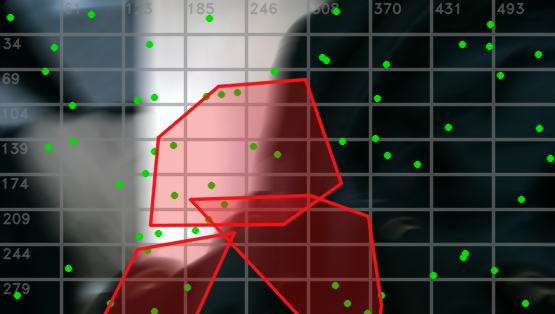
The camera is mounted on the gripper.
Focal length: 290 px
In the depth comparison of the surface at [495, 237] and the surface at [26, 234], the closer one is the surface at [495, 237].
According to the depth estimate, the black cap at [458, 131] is 175 mm from the camera.
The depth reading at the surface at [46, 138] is 280 mm.
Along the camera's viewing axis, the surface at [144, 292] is 51 mm out.
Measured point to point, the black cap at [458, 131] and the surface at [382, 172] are 58 mm apart.
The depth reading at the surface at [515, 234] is 162 mm.
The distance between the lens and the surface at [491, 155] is 174 mm.
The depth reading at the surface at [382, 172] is 163 mm.
